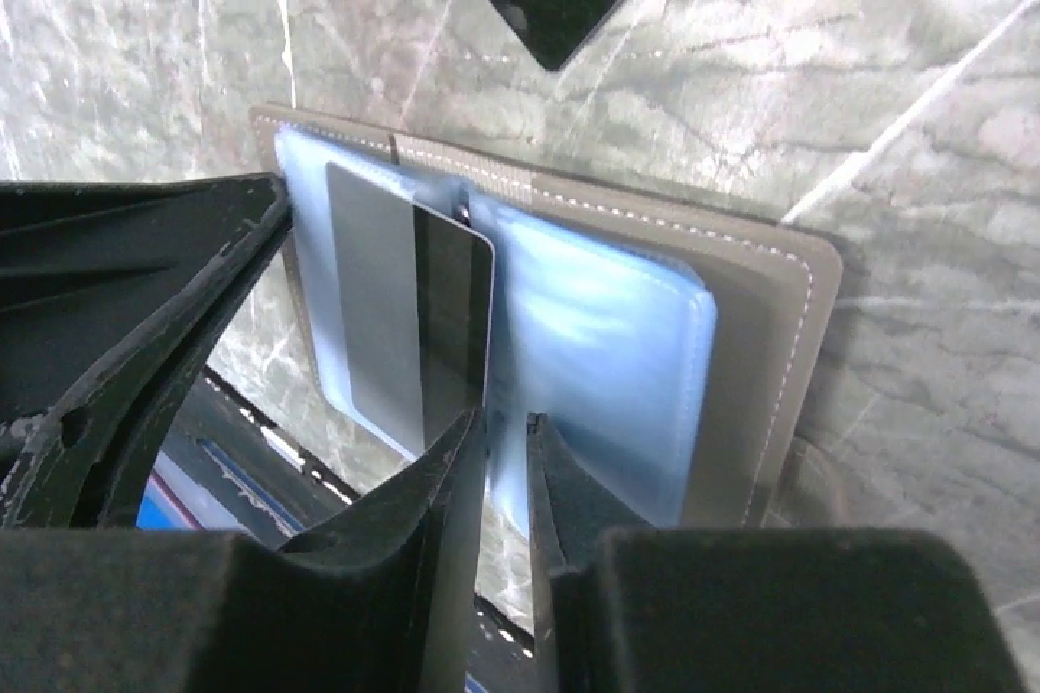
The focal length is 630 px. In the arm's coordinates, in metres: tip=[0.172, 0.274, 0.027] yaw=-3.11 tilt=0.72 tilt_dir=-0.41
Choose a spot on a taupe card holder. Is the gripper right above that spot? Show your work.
Taupe card holder: pixel (769, 267)
Where the gripper would land: (515, 412)
Offset right in the picture ≈ 0.049 m
Offset up in the picture ≈ 0.049 m
Picture right, in the arm's axes = (cos(yaw), sin(yaw)) = (cos(-3.11), sin(-3.11)) = (-1.000, -0.032)
Picture up, in the arm's axes = (-sin(yaw), cos(yaw)) = (0.032, -1.000)
Move = offset right · picture right + offset up · picture up = 0.049 · (-1.000, -0.032) + 0.049 · (0.032, -1.000) = (-0.047, -0.051) m
New position = tip + move = (0.172, 0.274) + (-0.047, -0.051) = (0.125, 0.223) m
Length of the move = √((-0.047)² + (-0.051)²) = 0.069 m
Lined up (within 0.02 m)? 0.069 ≥ 0.02, so no
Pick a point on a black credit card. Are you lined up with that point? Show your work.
Black credit card: pixel (415, 260)
Where the gripper would land: (515, 412)
Offset right in the picture ≈ -0.029 m
Offset up in the picture ≈ 0.032 m
Picture right, in the arm's axes = (cos(yaw), sin(yaw)) = (cos(-3.11), sin(-3.11)) = (-1.000, -0.032)
Picture up, in the arm's axes = (-sin(yaw), cos(yaw)) = (0.032, -1.000)
Move = offset right · picture right + offset up · picture up = -0.029 · (-1.000, -0.032) + 0.032 · (0.032, -1.000) = (0.030, -0.031) m
New position = tip + move = (0.172, 0.274) + (0.030, -0.031) = (0.202, 0.243) m
Length of the move = √(0.030² + (-0.031)²) = 0.043 m
Lined up (within 0.02 m)? 0.043 ≥ 0.02, so no
